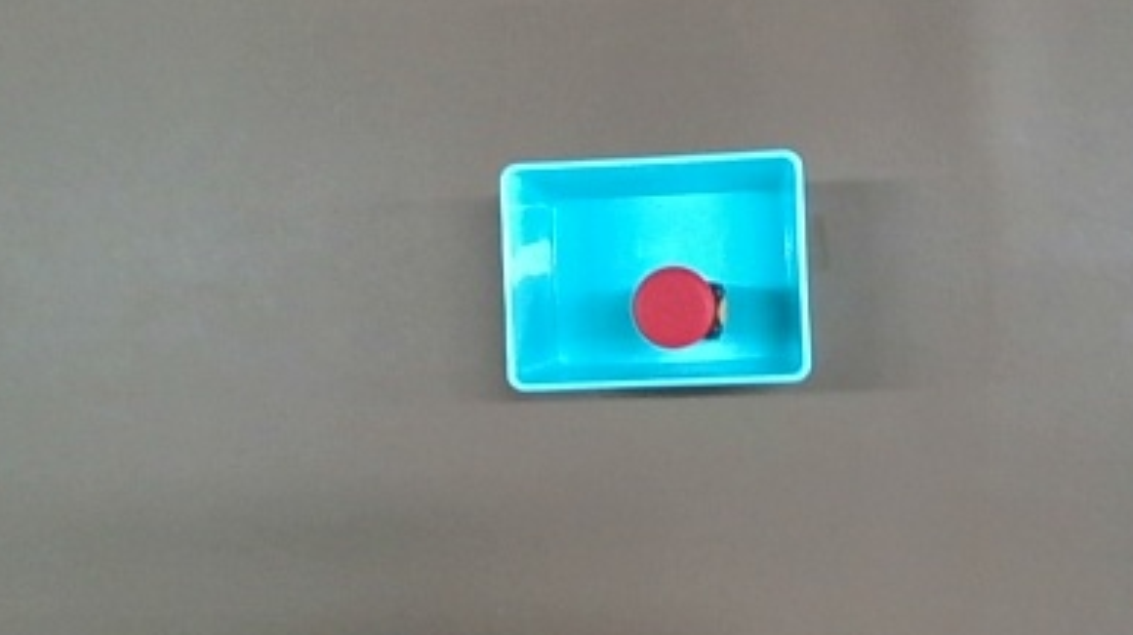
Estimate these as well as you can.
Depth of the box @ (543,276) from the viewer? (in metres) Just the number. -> 0.591
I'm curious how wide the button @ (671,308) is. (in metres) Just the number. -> 0.043
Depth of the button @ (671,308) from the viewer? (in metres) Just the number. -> 0.525
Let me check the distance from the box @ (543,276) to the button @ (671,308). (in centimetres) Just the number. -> 9.7
